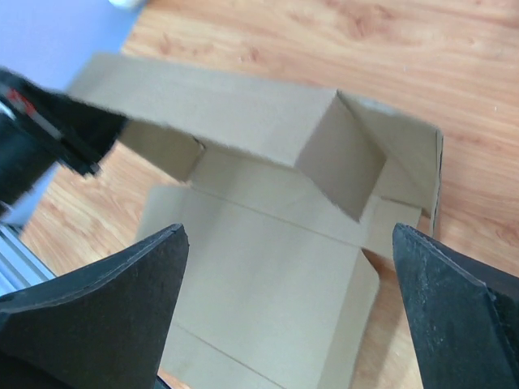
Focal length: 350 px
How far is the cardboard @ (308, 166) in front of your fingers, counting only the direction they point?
6.0 cm.
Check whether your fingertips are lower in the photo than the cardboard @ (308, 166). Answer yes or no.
Yes.
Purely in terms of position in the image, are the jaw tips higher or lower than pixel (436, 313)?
Higher.
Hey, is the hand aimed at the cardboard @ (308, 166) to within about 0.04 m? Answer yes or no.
Yes.
